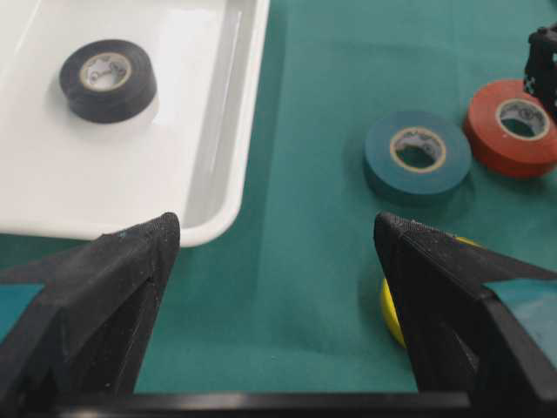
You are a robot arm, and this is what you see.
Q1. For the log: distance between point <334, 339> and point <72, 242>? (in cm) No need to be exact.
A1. ~18 cm

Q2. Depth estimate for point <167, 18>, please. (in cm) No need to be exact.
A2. ~46 cm

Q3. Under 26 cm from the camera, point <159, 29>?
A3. no

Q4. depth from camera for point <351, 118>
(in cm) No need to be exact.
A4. ~41 cm

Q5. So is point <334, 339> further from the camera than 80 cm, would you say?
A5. no

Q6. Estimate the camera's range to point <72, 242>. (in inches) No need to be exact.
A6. ~14 in

